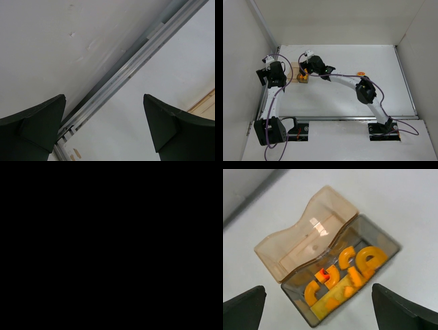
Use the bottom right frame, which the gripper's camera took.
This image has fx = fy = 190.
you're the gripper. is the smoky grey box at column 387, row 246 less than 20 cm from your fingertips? yes
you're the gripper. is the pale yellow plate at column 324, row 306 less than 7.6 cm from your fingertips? no
